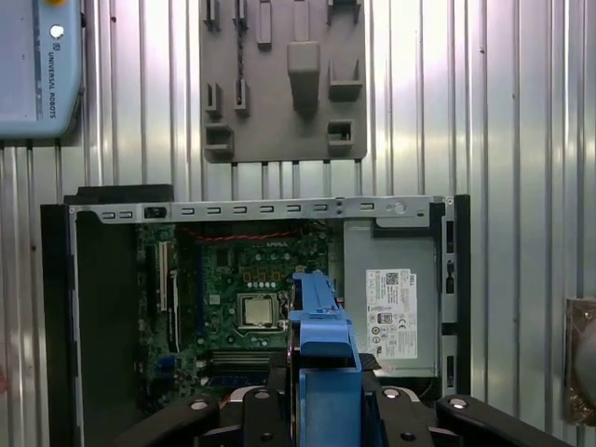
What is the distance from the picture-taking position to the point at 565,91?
46.0 cm

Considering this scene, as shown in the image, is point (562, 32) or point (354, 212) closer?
point (354, 212)

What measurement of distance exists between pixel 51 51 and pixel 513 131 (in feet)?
1.925

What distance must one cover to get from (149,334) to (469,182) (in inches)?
17.93

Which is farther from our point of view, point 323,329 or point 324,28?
point 324,28

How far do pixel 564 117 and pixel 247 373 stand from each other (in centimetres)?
51.5

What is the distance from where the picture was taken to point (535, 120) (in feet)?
1.520

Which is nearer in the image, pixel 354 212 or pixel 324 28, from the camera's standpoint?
pixel 354 212

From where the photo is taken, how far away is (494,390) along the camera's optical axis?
0.475 m

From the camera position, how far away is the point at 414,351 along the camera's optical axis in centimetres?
31.7

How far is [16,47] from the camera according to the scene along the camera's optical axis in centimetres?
46.2

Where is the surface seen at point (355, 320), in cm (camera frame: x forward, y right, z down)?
(31.9, 5.1, 8.0)

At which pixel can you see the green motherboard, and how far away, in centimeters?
[241,270], 46.9 centimeters

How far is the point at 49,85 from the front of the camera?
453 millimetres

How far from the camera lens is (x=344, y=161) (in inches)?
18.67

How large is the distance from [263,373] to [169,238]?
0.681 ft

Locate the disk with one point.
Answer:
(323, 363)

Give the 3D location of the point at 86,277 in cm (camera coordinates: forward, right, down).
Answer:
(33.5, -19.2, 4.5)

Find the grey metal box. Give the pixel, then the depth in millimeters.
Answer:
(390, 279), 318 millimeters

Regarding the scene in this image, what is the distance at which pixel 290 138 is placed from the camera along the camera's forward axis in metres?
0.472
